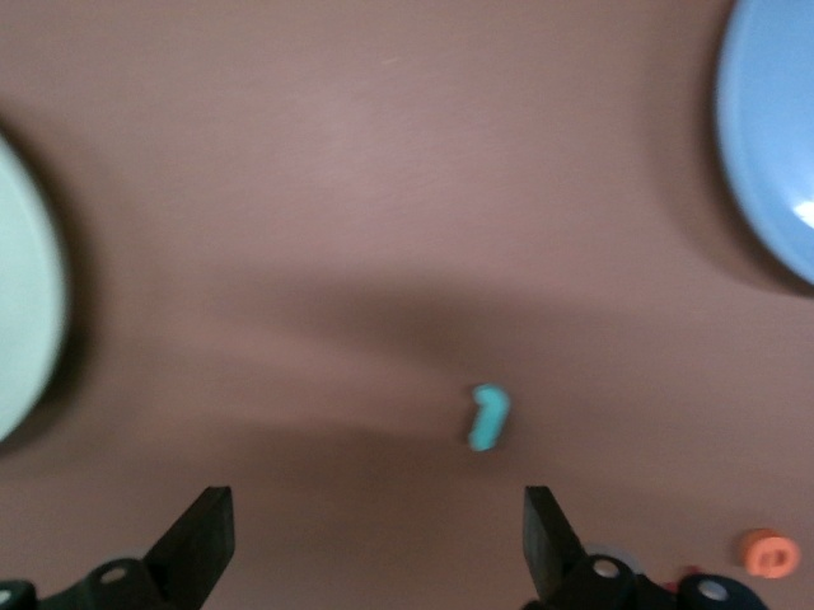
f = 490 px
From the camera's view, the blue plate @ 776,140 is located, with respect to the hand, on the right.
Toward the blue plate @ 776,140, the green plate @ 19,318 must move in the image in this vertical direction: up.
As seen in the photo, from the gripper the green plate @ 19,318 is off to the left.
